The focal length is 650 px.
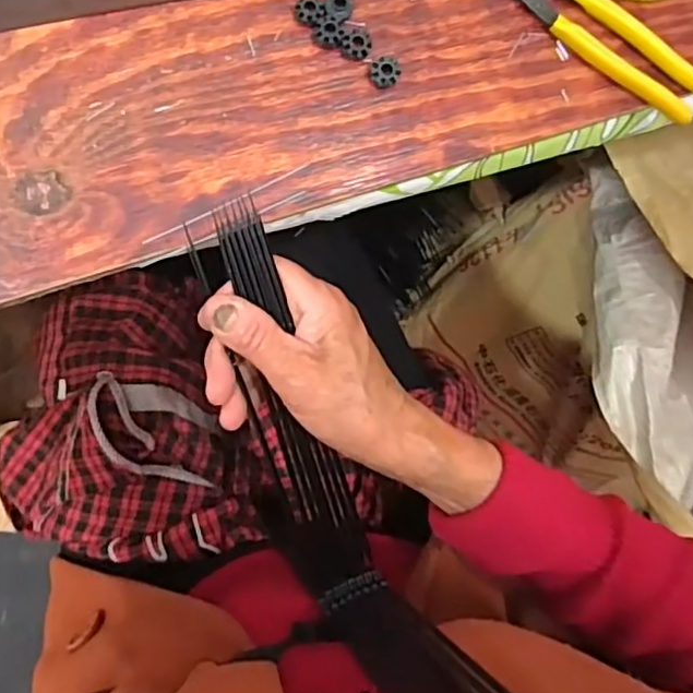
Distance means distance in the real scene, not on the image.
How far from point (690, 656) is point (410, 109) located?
1.016ft

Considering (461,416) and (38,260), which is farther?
(461,416)

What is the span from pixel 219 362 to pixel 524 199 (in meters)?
0.750

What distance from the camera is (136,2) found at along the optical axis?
36.7 cm

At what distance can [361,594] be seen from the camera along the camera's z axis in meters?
0.409

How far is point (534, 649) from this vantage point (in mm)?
315

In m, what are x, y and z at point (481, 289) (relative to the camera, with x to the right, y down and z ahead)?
(0.197, -0.099, 1.015)

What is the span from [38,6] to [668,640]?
1.564 feet

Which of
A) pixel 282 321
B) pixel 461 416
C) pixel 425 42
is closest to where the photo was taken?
pixel 282 321

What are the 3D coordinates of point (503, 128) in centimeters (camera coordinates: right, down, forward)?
(10.1, -14.5, 41.5)

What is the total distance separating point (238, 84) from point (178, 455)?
0.322m

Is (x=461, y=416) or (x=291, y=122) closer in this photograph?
(x=291, y=122)

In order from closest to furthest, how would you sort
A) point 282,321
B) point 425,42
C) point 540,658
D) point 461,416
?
point 540,658 < point 282,321 < point 425,42 < point 461,416

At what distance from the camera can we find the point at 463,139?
0.410 metres

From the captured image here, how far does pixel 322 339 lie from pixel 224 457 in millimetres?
263

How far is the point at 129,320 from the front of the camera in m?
0.579

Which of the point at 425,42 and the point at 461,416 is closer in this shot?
the point at 425,42

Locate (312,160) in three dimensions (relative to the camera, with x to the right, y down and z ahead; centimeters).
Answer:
(-2.2, -11.9, 39.7)

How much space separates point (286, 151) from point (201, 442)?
0.283m

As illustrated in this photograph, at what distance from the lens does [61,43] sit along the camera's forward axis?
0.365m

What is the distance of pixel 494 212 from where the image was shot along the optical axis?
100.3 cm

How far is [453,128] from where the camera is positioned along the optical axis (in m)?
0.406

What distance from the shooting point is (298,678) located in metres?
0.348
